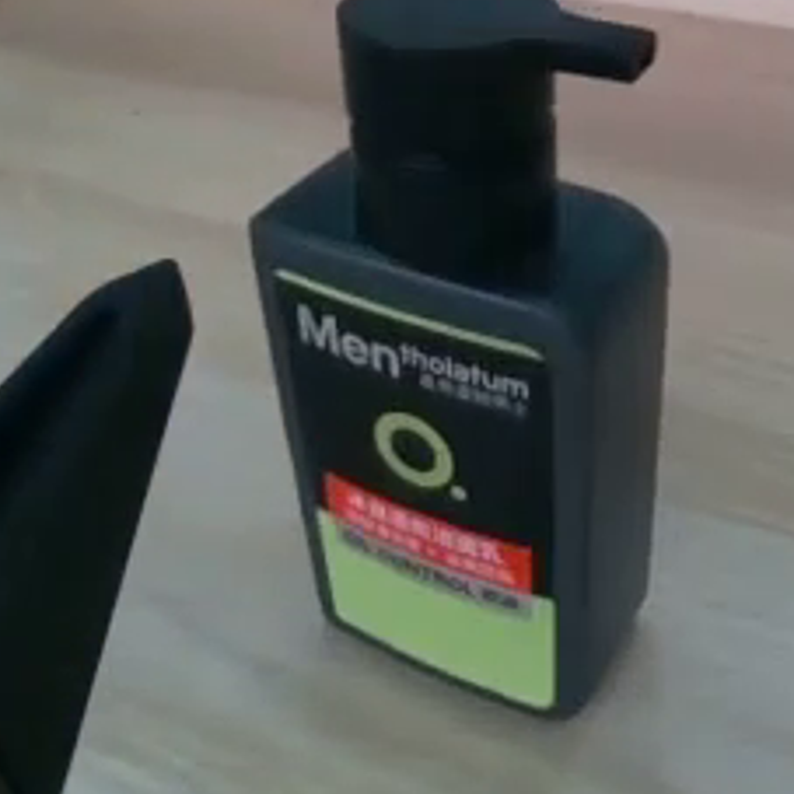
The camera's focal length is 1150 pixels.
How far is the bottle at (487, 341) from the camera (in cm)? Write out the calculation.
Actual size: about 6.9 cm
Edge pixels: (267, 328), (662, 353)
Size in the image = sqrt((662 - 267)^2 + (353 - 328)^2) = 396 px
Distance from the camera = focal length * actual size / size in the image = 1150 * 6.9 / 396 = 20.0 cm
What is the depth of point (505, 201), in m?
0.181
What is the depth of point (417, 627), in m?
0.220
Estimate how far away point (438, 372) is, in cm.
18.9
